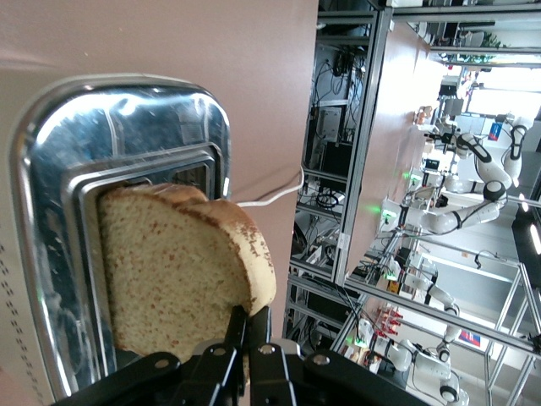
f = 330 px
How far is the brown bread slice seen at (178, 271) from where the picture was taken? Answer: About 16.7 cm.
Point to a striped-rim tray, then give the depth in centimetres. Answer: Not in view.
how far away is point (402, 96) from the camera in this shot Answer: About 164.2 cm.
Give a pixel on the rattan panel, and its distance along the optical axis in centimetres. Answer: No rattan panel in view.
I'd like the distance from the camera to point (106, 239). Answer: About 18.6 cm.
